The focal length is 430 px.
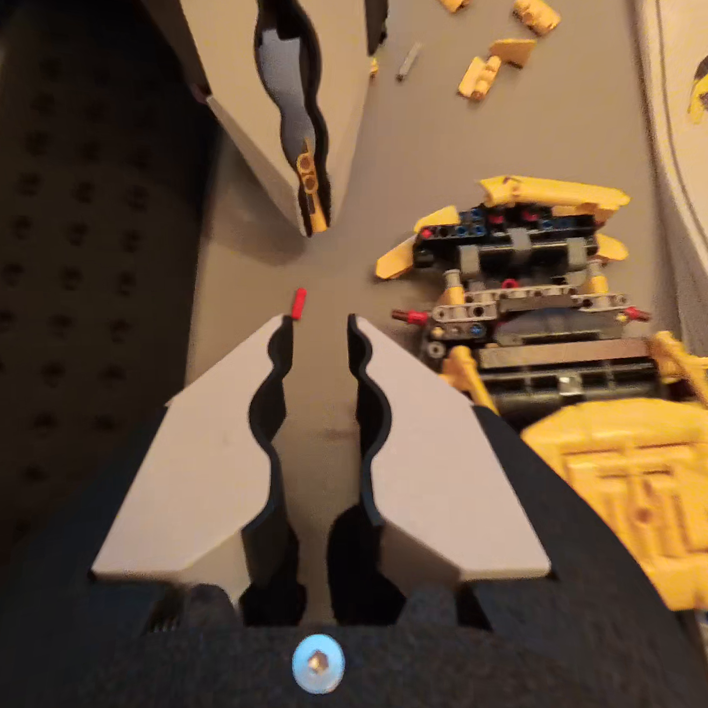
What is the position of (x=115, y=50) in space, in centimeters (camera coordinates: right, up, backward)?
(-11.9, 14.9, -21.1)

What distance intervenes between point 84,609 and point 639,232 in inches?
10.86

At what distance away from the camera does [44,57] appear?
0.670 ft

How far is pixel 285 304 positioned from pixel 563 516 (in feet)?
0.542

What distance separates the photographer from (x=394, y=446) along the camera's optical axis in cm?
8.4

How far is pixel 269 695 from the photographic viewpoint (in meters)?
0.045

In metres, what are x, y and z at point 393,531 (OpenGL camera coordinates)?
(0.006, -0.028, -0.069)

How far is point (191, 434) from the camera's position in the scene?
3.34 inches

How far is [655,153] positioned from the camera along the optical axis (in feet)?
0.809

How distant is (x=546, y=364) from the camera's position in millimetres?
173

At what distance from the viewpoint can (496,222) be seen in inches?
8.00

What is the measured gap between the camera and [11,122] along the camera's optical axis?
0.195 m

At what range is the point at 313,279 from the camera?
218 millimetres

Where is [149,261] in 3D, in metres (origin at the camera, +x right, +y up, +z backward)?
(-0.095, 0.041, -0.194)

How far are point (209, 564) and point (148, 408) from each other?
0.136m
